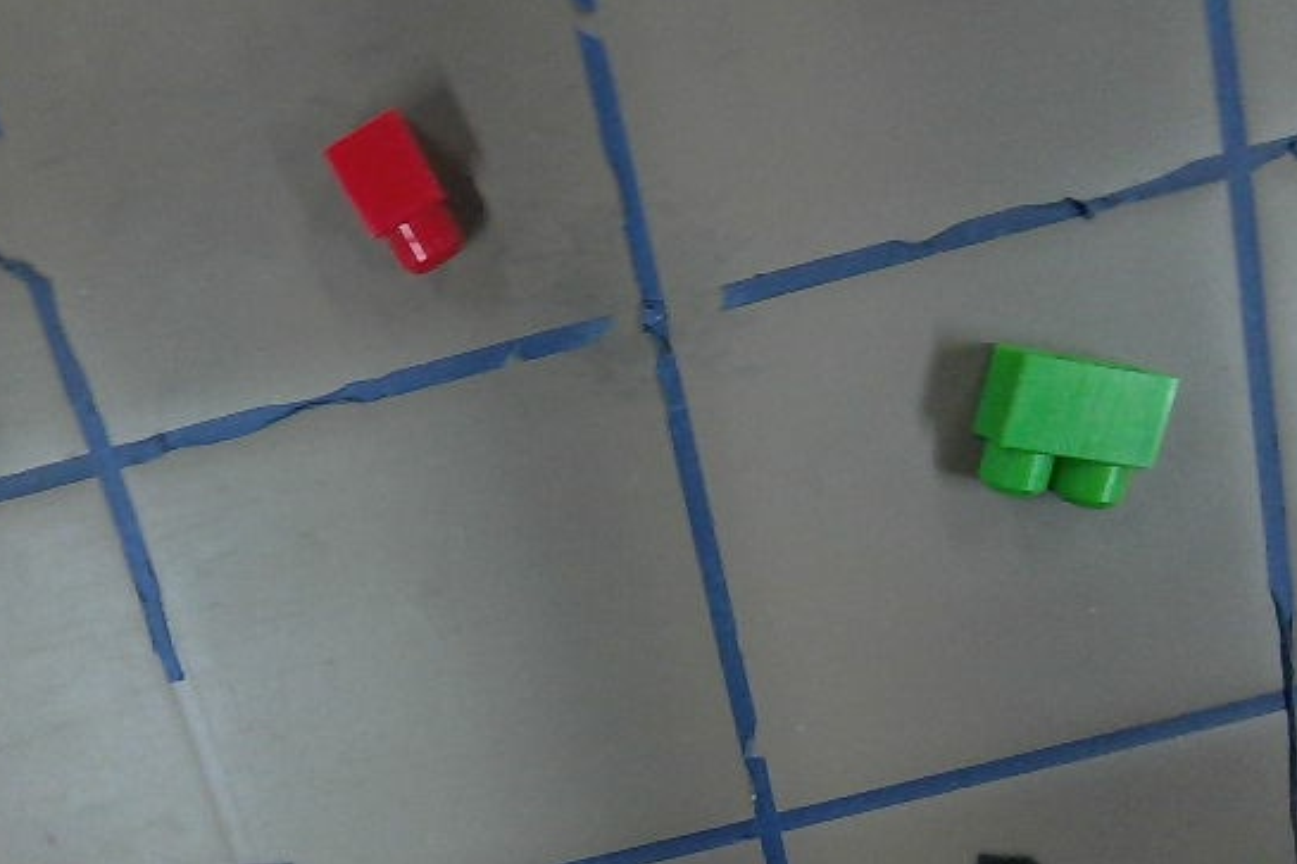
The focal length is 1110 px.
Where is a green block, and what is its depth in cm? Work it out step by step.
Location: (1062, 422)
Edge pixels: (1060, 494), (1084, 358)
Apparent size = √((1084 - 1060)² + (494 - 358)²) = 138 px
Physical size ≈ 5.8 cm
Depth = focal length · physical size / apparent size = 1110 · 5.8 / 138 = 46.7 cm
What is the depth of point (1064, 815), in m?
0.509
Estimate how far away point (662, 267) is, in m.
0.448
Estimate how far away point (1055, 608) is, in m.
0.484
